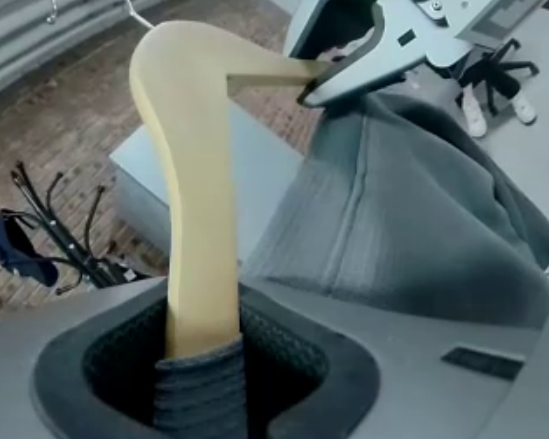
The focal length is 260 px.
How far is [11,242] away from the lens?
53.5cm

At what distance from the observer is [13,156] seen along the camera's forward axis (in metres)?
0.87

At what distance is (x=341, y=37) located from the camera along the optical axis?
0.618 feet

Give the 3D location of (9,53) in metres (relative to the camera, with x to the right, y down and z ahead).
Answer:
(-1.314, -0.792, 0.708)

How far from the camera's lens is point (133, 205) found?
2.924ft

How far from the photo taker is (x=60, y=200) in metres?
1.00

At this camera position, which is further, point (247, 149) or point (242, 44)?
point (247, 149)

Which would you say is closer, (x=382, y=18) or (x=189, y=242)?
(x=189, y=242)

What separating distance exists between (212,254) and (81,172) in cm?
138.8

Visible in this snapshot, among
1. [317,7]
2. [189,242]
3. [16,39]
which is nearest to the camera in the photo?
[189,242]

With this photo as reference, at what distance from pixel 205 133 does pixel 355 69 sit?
11.8 cm

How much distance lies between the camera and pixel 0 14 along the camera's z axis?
0.69 m

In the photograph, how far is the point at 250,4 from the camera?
238.9 cm

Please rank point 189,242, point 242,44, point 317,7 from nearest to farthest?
point 189,242 < point 242,44 < point 317,7

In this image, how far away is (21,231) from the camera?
0.60 meters

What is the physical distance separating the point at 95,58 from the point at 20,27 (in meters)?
0.55

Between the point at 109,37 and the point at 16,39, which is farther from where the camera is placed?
the point at 109,37

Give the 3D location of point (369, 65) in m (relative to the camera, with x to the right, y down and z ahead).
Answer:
(0.065, -0.091, 0.150)

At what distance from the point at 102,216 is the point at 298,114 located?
1.56 m

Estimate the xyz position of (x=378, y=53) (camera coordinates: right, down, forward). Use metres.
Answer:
(0.070, -0.096, 0.144)

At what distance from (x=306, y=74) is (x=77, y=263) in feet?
2.55

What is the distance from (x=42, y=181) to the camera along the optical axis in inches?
37.77

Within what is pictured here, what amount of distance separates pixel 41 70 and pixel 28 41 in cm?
27.1
